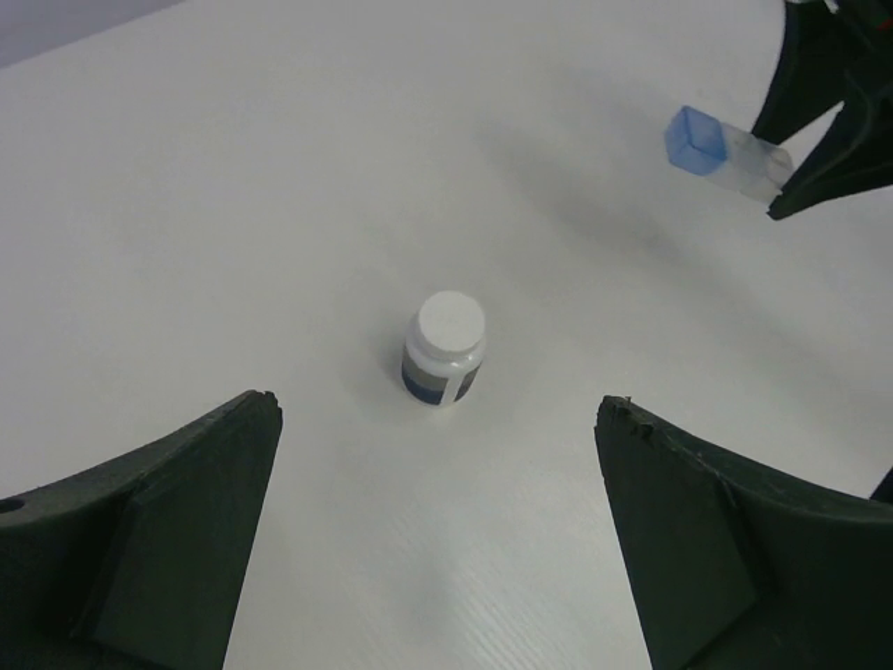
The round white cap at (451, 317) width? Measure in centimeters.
4 cm
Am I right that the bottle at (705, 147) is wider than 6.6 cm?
no
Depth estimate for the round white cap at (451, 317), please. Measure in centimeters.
31 cm
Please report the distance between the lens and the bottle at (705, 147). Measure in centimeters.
32 cm
